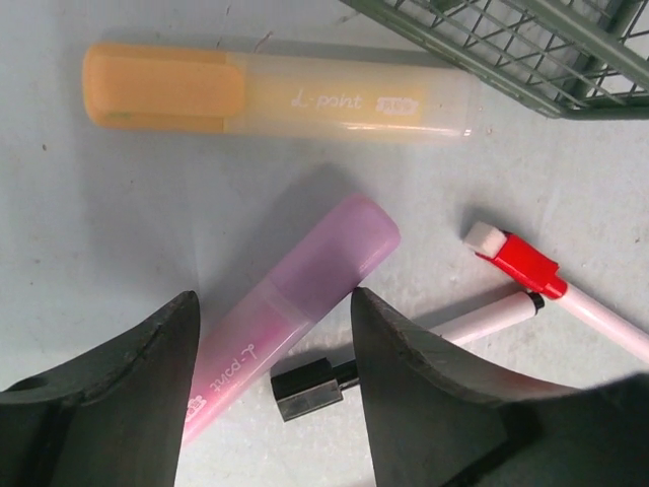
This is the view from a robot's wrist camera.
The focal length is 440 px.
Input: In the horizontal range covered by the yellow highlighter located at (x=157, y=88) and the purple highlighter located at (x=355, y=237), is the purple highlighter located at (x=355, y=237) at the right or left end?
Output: right
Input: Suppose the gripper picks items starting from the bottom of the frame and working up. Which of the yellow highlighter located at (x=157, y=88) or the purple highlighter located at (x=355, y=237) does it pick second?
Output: the yellow highlighter
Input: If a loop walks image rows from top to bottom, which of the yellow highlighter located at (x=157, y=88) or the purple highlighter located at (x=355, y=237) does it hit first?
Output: the yellow highlighter
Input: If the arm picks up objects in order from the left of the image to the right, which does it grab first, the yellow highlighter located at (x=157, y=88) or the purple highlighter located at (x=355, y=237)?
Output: the yellow highlighter
